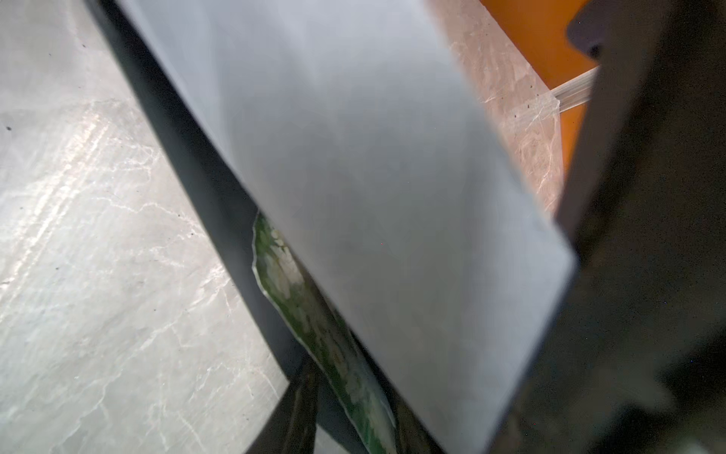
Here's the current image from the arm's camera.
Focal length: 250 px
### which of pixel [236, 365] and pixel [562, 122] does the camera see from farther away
Pixel [562, 122]

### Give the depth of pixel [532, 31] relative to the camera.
Approximately 49.1 cm

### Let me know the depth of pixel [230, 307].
Approximately 16.4 cm

